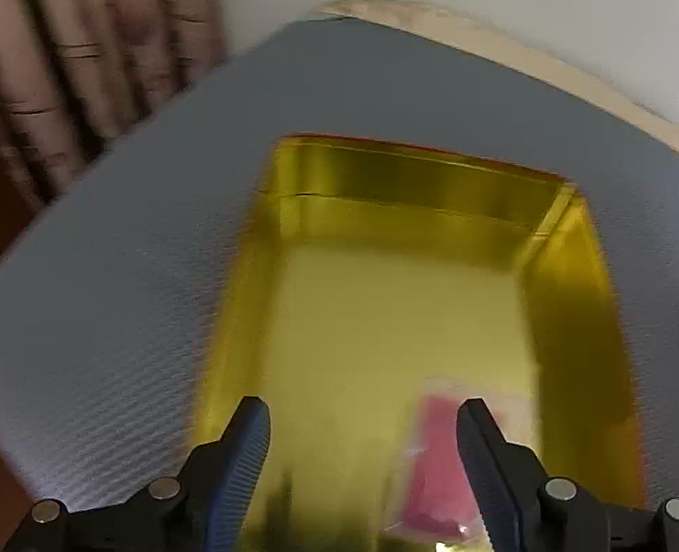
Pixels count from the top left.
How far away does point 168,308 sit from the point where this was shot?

0.237 meters

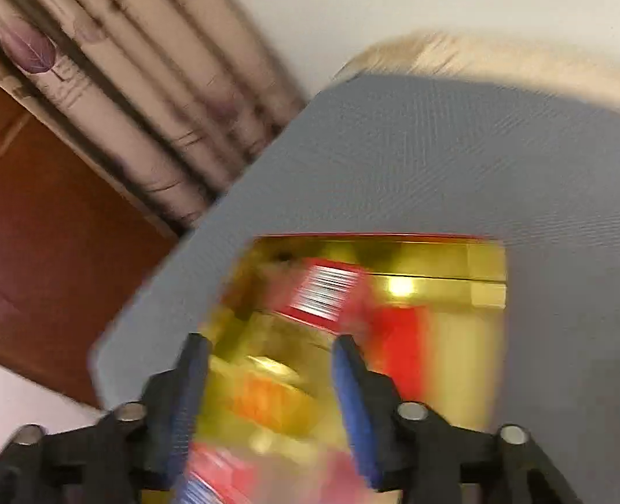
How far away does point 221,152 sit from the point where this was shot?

0.726 meters

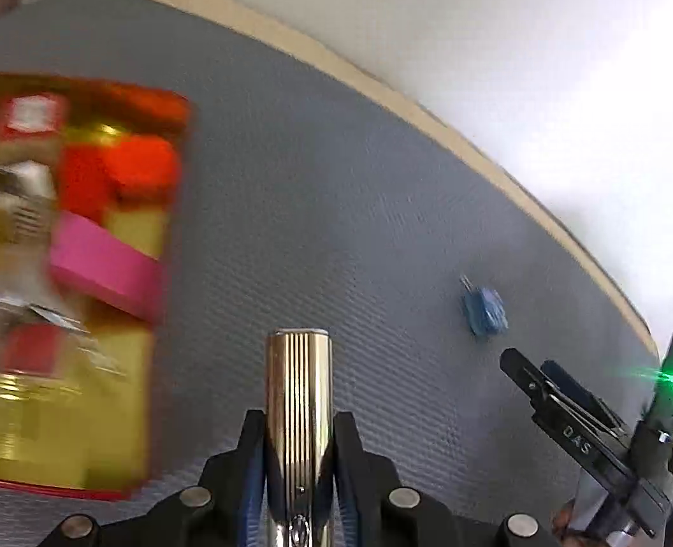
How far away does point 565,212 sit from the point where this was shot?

0.575 meters

